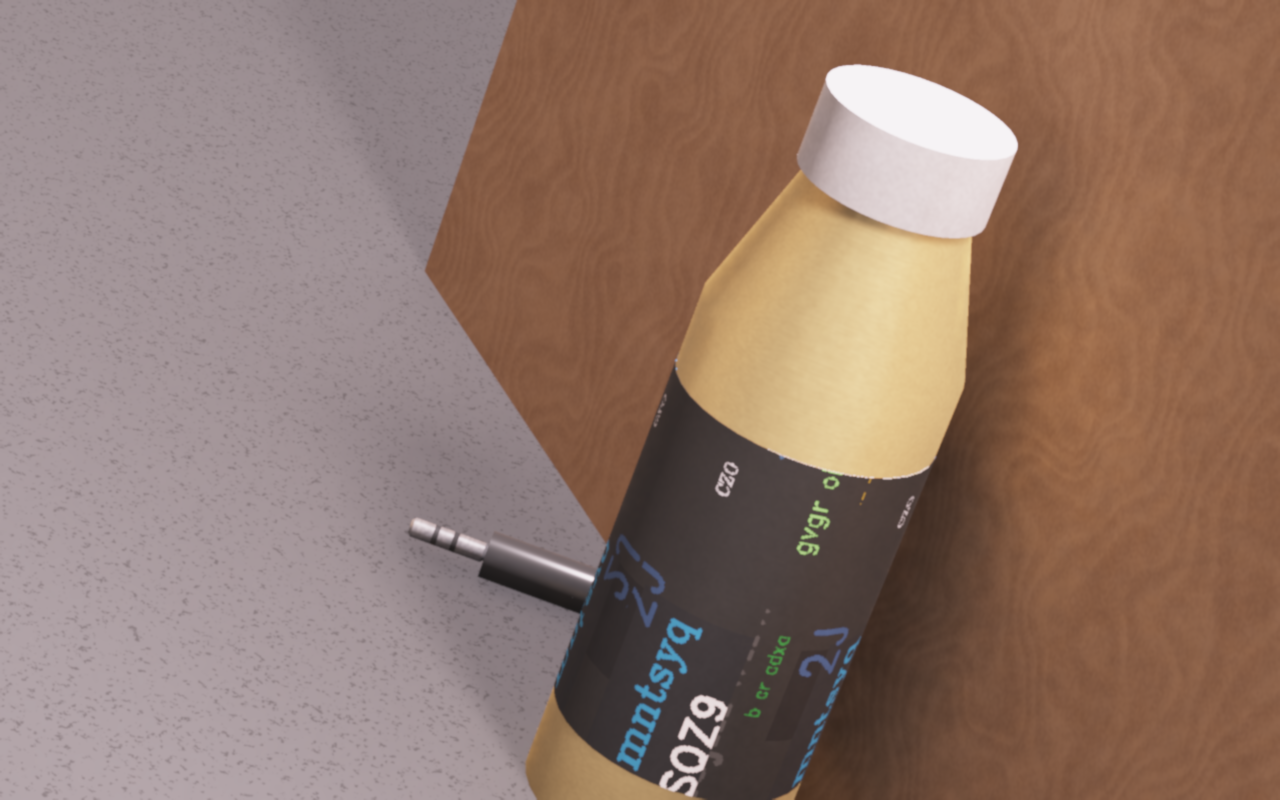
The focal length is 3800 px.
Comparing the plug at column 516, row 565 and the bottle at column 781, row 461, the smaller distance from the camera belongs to the bottle.
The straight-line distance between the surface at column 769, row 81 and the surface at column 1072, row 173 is 9.7 centimetres.
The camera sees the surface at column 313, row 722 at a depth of 59.9 centimetres.
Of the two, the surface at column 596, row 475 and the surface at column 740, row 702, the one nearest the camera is the surface at column 740, row 702.
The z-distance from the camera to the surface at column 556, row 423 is 71.2 centimetres.
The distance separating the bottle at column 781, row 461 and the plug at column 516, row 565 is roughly 10.4 centimetres.
